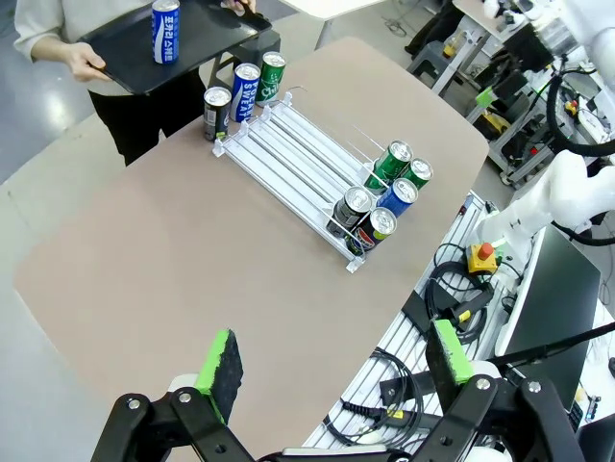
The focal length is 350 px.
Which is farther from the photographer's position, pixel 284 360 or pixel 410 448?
pixel 410 448

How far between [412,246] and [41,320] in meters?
0.76

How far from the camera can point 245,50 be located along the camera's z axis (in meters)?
1.57

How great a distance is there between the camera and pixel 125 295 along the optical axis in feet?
1.76

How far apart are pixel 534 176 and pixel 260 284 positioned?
7.923 ft

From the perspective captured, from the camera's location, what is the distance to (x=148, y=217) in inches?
23.82

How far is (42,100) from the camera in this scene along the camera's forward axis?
5.186 ft

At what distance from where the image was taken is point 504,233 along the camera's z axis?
90.0cm

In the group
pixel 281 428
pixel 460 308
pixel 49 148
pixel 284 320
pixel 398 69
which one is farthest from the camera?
pixel 49 148

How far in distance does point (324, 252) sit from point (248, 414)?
1.087 feet

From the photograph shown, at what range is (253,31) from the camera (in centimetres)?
70.8

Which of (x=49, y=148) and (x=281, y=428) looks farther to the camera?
(x=49, y=148)

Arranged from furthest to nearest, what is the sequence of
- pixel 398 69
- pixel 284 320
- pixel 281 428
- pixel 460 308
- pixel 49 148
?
1. pixel 49 148
2. pixel 398 69
3. pixel 460 308
4. pixel 284 320
5. pixel 281 428

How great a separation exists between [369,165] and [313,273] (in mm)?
305

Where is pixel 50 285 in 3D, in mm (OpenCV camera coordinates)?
(-459, 91, 501)

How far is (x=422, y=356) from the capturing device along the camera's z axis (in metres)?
0.80

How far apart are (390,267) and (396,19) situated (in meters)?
3.25

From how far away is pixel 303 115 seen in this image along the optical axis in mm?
808

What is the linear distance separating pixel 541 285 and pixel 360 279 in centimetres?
68.4

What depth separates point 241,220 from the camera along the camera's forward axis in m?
0.66

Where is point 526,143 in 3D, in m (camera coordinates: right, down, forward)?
(1.716, -0.708, 2.286)

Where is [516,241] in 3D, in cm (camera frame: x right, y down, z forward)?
(60.8, 1.9, 88.4)

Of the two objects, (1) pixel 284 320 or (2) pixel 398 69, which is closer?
(1) pixel 284 320
